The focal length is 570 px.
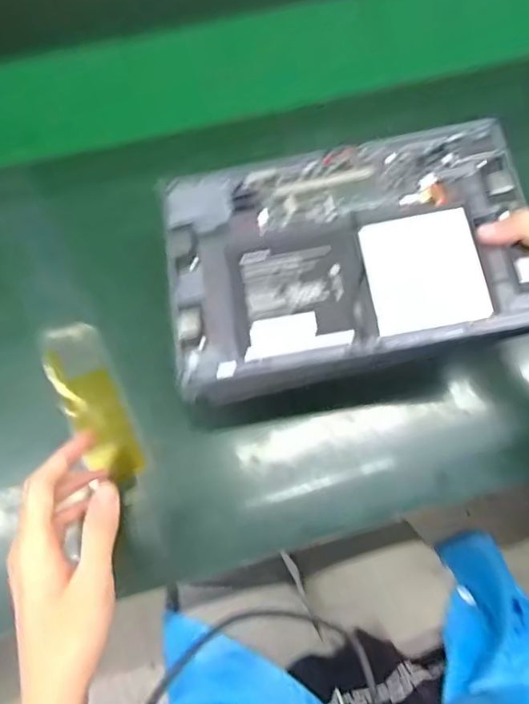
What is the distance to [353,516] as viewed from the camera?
444mm

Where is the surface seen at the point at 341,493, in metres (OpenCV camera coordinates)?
(0.061, 0.113, 0.446)

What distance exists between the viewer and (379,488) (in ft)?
1.473

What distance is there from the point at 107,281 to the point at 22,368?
0.104 metres

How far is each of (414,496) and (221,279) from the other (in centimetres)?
22.9

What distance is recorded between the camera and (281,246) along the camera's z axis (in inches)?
16.34

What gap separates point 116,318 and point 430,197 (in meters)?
0.275

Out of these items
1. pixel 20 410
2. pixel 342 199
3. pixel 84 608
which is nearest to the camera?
pixel 84 608

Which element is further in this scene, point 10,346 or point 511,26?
point 511,26

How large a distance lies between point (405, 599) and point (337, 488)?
0.216m

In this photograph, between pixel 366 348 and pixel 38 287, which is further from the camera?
pixel 38 287

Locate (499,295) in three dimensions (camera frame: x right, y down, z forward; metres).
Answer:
(0.158, -0.038, 0.377)

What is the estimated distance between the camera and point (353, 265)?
397mm

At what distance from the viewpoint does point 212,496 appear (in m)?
0.455

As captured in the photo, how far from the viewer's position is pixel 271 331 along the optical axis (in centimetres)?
39.0

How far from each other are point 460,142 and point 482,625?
45.5 cm

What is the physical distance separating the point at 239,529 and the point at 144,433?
0.355 feet

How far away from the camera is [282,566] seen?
0.655 meters

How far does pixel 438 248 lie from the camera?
0.411 m

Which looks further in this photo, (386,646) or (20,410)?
(386,646)

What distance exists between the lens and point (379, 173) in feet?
1.393

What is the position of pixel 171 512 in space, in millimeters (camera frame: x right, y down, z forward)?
(-75, 129, 453)

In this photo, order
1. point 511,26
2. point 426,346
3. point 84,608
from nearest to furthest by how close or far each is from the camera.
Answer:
point 84,608, point 426,346, point 511,26
